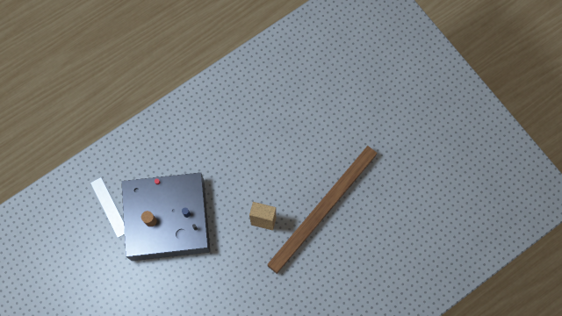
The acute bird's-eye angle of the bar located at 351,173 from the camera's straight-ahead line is 39°.
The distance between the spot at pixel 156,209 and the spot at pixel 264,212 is 16.2 cm.
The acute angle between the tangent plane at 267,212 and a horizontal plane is 0°.
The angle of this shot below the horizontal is 74°.
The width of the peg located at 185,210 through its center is 1.0 cm.
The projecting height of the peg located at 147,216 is 3.3 cm.
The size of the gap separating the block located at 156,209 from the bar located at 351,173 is 8.8 cm.
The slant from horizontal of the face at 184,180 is 0°.
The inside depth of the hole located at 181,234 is 0.6 cm.
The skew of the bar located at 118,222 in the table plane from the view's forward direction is 30°.
